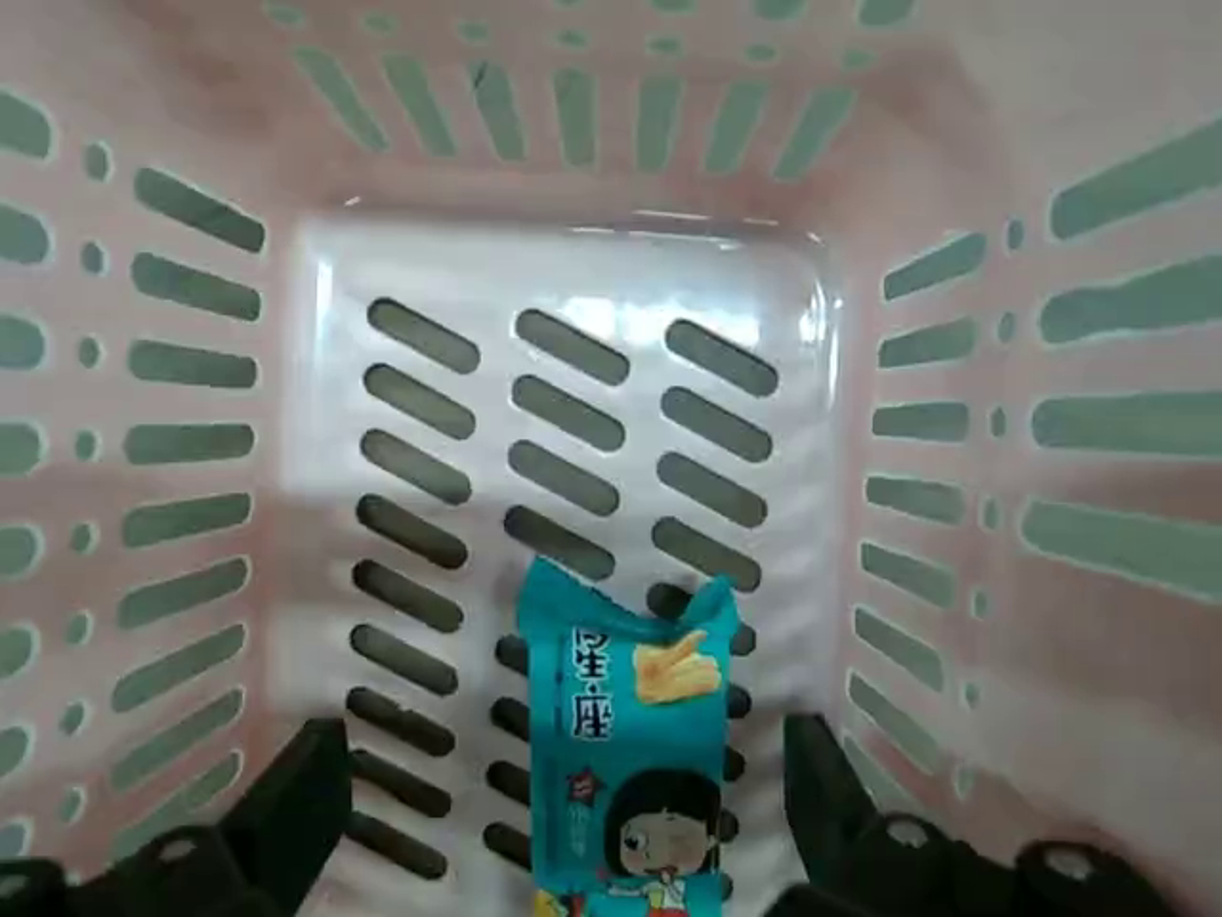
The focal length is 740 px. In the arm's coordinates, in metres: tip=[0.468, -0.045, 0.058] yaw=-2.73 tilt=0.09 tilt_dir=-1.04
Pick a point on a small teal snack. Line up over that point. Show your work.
Small teal snack: pixel (629, 747)
Where the gripper would land: (577, 696)
Offset right in the image ≈ 0.011 m
Offset up in the image ≈ -0.011 m
Image right, in the arm's axes = (cos(yaw), sin(yaw)) = (cos(-2.73), sin(-2.73)) = (-0.916, -0.400)
Image up, in the arm's axes = (-sin(yaw), cos(yaw)) = (0.400, -0.916)
Move = offset right × image right + offset up × image up = 0.011 × (-0.916, -0.400) + (-0.011) × (0.400, -0.916) = (-0.014, 0.006) m
Goal = tip + move = (0.468, -0.045) + (-0.014, 0.006) = (0.454, -0.039) m
Length of the move = √((-0.014)² + 0.006²) = 0.015 m
Already lined up (within 0.02 m)? 0.015 < 0.02, so yes
